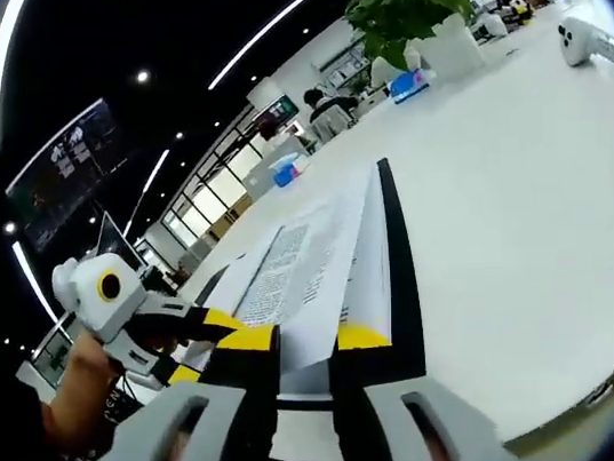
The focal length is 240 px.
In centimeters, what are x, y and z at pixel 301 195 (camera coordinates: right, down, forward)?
(-1.3, -8.3, 55.9)

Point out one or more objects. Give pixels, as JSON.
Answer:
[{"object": "document", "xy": [319, 257]}]

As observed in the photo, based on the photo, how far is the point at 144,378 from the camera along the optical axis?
0.130 metres

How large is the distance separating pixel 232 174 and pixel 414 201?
5.631 m

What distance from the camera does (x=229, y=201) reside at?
552.3 cm

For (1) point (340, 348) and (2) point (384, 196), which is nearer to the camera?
(1) point (340, 348)

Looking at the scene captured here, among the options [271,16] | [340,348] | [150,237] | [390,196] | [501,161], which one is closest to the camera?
[340,348]

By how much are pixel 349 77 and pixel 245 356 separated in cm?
530.5

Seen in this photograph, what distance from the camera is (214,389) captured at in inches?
2.28

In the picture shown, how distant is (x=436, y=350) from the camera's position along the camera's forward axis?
0.276 ft

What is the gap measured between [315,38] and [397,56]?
5221 mm

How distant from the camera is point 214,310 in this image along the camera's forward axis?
0.197 m

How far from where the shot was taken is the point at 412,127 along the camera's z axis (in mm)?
353

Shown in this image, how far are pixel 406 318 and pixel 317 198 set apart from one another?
0.330m

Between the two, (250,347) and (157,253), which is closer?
(250,347)

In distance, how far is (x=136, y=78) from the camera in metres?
2.033

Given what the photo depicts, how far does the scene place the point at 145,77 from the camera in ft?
7.084

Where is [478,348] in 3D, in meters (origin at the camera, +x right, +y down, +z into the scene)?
(0.068, 0.048, 0.069)
